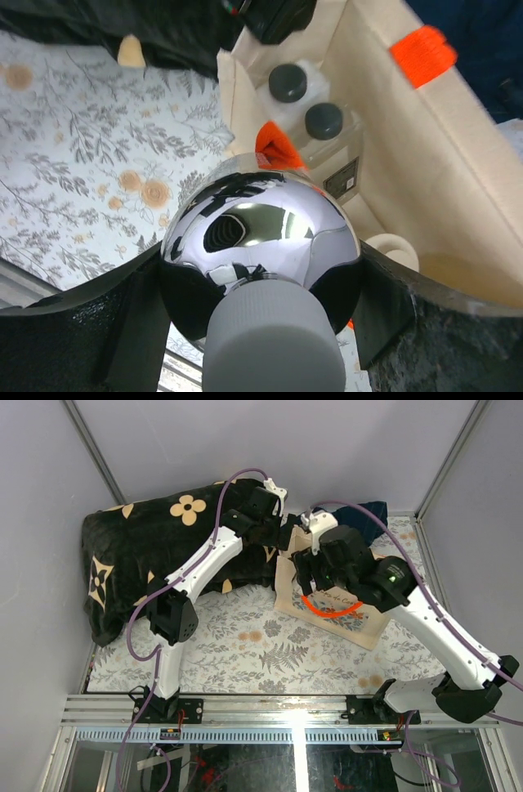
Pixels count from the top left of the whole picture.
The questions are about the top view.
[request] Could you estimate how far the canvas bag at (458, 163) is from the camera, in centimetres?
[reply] The canvas bag at (458, 163) sits about 24.2 cm away.
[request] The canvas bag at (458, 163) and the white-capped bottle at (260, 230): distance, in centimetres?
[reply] 20.9 cm or so.
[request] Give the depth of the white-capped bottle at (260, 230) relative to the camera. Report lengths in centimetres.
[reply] The white-capped bottle at (260, 230) sits about 10.1 cm away.
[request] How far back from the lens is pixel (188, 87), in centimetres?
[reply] Depth: 46.7 cm.
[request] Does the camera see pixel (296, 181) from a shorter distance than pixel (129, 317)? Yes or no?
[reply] No
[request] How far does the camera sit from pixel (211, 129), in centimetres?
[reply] Somewhere near 46.4 cm.
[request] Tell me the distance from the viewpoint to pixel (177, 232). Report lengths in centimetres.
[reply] Close to 10.8 cm.
